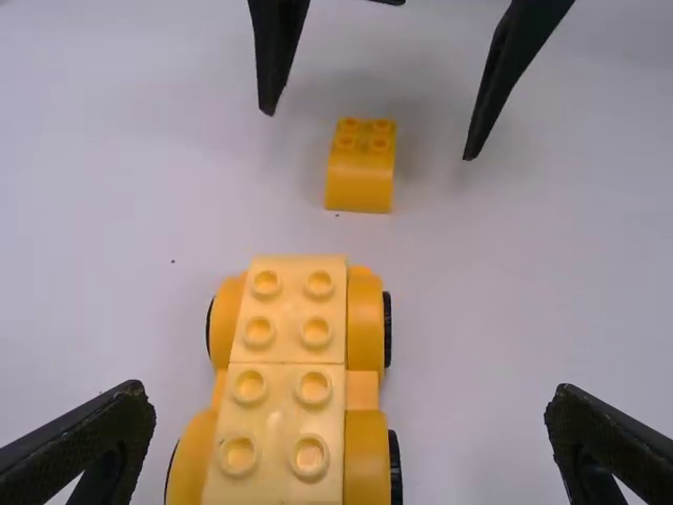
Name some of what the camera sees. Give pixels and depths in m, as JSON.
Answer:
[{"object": "yellow car", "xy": [289, 384], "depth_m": 0.108}]

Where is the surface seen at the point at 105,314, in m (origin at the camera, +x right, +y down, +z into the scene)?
(-0.099, 0.024, 0.168)

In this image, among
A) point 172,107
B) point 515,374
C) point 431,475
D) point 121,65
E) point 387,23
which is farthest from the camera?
point 387,23

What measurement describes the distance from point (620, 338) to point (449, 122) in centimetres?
15.0

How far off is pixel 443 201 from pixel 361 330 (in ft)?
0.339

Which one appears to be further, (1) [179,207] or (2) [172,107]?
(2) [172,107]

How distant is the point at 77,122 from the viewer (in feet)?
0.841

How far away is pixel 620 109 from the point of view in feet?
0.826

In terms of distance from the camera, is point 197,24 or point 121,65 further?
point 197,24

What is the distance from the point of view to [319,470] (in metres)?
0.094

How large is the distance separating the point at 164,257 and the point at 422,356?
0.399 feet

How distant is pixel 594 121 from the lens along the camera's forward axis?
0.245 metres

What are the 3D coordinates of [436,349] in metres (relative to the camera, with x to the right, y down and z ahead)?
(0.035, 0.035, 0.156)

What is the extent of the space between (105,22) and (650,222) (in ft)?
1.408

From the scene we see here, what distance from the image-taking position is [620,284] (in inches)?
6.79

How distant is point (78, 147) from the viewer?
240 mm

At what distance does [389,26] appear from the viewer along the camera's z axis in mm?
332

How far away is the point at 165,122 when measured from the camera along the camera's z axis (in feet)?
0.834
